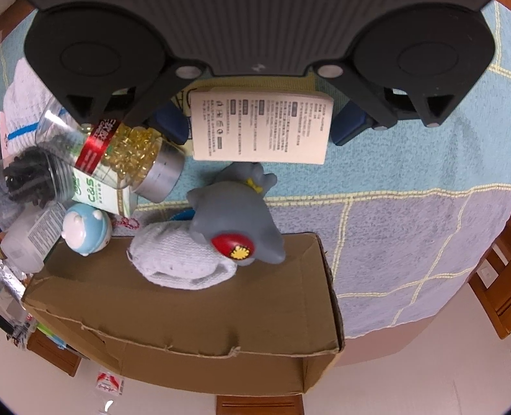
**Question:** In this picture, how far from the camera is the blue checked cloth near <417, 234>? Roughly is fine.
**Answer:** approximately 21cm

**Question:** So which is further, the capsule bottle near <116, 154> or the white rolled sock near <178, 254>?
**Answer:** the white rolled sock

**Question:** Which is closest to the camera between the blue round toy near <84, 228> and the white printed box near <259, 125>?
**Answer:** the white printed box

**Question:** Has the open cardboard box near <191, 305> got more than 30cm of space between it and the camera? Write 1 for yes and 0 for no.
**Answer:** 0

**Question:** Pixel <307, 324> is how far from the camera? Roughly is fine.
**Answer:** approximately 14cm

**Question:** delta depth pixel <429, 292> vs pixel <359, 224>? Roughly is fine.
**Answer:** approximately 9cm

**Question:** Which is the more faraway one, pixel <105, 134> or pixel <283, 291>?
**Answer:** pixel <283, 291>

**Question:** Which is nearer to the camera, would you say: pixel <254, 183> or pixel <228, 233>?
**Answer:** pixel <228, 233>

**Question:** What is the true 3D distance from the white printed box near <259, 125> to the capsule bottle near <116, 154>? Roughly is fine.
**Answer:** approximately 8cm

